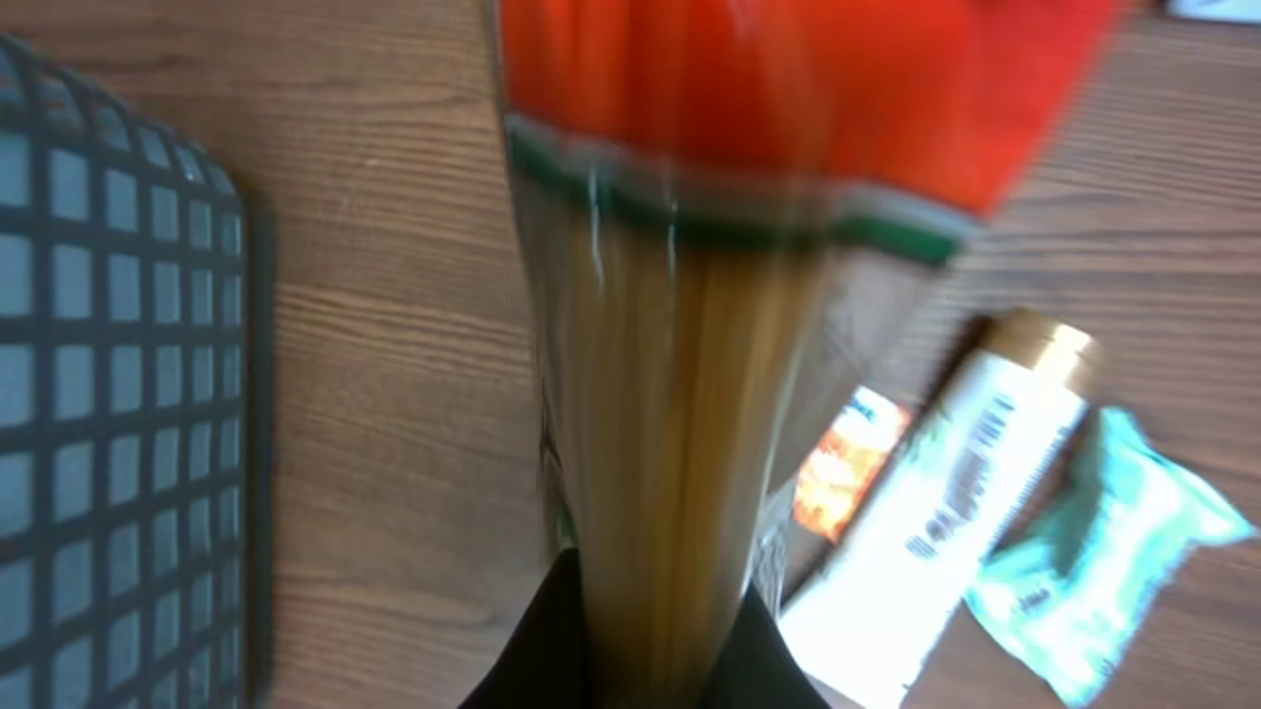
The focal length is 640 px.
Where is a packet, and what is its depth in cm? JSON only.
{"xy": [1061, 593], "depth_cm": 30.5}
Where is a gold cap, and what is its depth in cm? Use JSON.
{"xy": [1031, 337], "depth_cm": 31.1}
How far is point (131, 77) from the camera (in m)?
0.384
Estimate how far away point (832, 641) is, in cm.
32.1
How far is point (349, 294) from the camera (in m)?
0.370
